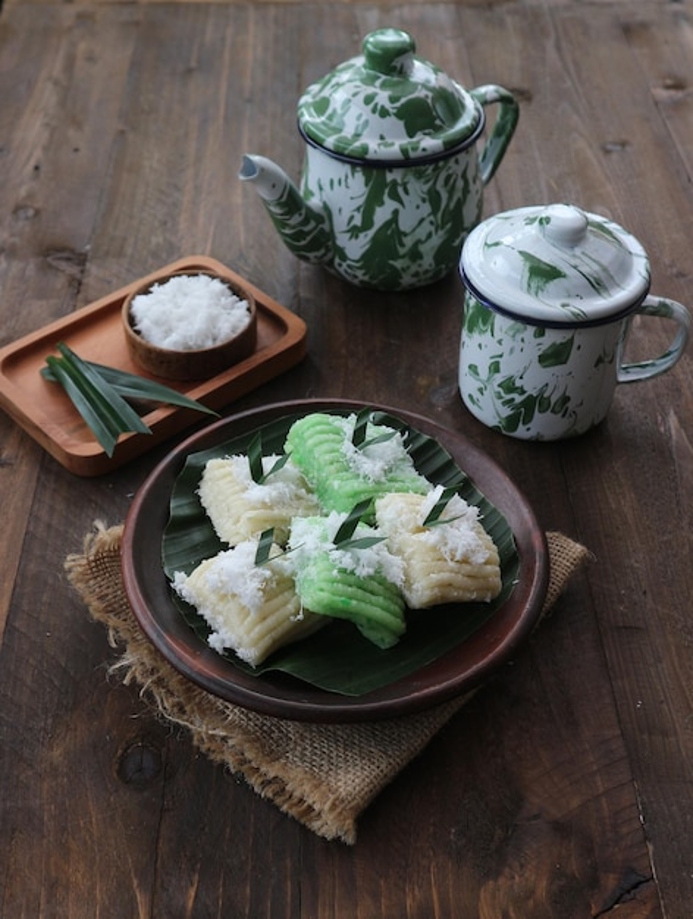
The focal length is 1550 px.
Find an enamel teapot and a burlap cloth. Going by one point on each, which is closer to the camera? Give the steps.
Enamel teapot: pixel (386, 166), depth ≈ 94.0 cm
Burlap cloth: pixel (272, 743), depth ≈ 76.6 cm
Depths: 76.6 < 94.0
Closer to the camera: burlap cloth
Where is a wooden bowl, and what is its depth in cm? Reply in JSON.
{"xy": [190, 357], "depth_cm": 93.5}
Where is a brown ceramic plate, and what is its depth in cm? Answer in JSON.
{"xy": [295, 690], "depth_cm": 75.0}
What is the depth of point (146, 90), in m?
1.248
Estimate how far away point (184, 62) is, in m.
1.281
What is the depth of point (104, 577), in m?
0.831
